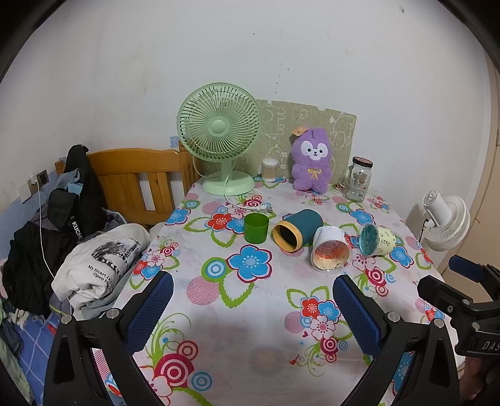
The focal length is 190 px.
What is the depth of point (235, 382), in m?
0.174
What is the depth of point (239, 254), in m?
0.375
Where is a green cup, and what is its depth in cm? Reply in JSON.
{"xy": [256, 228], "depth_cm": 38.0}
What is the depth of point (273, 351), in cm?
21.4
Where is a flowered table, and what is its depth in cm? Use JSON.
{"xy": [250, 312], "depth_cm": 26.9}
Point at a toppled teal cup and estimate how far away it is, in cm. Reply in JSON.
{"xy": [296, 230], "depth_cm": 35.8}
